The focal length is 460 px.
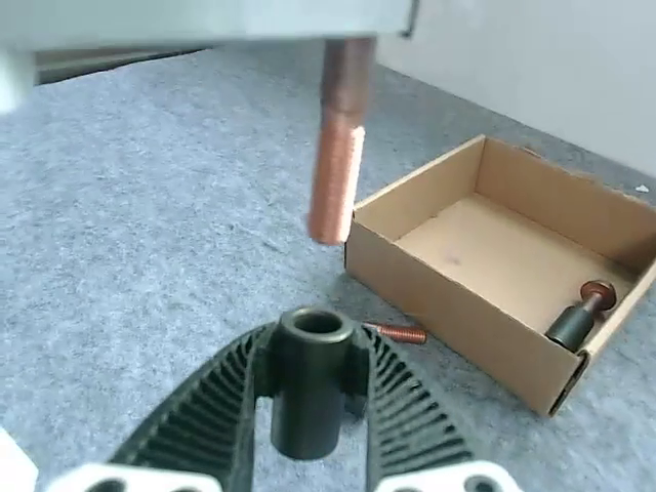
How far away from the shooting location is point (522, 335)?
224 mm

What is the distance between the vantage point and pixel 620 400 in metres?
0.247

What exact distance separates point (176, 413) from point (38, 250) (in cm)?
29.9

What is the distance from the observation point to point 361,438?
226mm

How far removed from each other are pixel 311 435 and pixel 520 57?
0.470 m

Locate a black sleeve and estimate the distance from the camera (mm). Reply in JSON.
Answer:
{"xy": [306, 395], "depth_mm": 112}

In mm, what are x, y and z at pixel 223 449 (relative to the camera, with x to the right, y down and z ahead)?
(-20, 35, 81)

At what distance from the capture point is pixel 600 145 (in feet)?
1.465

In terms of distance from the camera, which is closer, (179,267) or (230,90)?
(179,267)

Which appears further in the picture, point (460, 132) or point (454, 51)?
point (454, 51)

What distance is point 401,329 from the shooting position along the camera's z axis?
27.3cm

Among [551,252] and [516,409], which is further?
[551,252]

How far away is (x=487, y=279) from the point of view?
31.2cm

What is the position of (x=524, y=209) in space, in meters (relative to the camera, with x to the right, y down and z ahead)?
(0.147, -0.029, 0.366)

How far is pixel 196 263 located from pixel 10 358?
11.6 cm

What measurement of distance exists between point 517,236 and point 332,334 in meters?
0.276

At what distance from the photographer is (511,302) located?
0.296 m

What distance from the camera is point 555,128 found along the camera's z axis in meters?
0.474
